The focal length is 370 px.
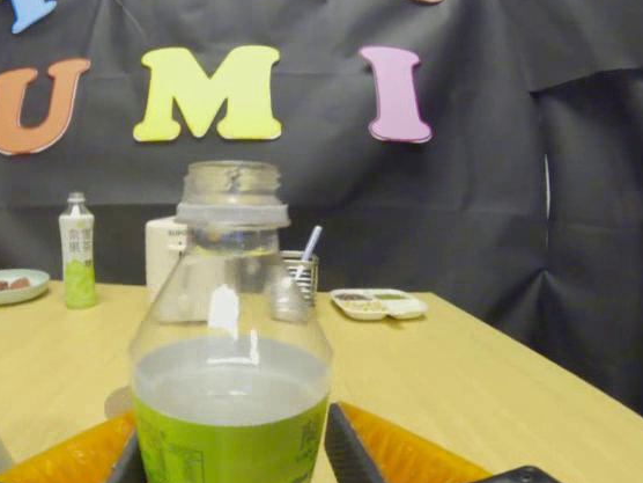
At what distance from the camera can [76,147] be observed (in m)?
0.73

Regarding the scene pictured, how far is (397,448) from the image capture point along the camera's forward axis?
10.8cm

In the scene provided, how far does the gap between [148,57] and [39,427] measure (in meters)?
0.95

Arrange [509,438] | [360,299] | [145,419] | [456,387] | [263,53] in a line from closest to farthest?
[145,419] → [509,438] → [456,387] → [360,299] → [263,53]

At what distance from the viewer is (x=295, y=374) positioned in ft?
0.34

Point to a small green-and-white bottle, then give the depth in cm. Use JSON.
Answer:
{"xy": [78, 253], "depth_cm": 51.2}

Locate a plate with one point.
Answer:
[0, 286]

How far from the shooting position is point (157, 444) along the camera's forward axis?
9.1 centimetres

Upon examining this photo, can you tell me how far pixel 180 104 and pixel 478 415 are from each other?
0.88 m

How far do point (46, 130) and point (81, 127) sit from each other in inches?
4.12

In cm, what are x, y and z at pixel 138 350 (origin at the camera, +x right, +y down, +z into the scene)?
(-5.7, 3.9, 10.2)

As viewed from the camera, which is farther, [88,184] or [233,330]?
[88,184]

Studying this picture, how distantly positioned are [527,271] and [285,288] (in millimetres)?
1010

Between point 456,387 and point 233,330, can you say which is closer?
point 233,330

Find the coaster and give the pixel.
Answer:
(119, 404)

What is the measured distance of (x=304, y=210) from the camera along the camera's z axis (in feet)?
2.75

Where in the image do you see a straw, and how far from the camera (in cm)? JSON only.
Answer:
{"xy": [312, 241], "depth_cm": 69.1}

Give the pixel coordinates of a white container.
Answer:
(164,270)

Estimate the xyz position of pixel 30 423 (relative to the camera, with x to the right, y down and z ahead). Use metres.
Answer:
(-0.219, 0.164, 0.189)

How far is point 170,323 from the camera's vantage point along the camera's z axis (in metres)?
0.10

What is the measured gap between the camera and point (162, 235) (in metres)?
0.47

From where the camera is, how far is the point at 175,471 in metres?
0.09

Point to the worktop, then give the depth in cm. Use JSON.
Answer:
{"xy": [500, 395], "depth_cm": 32.5}
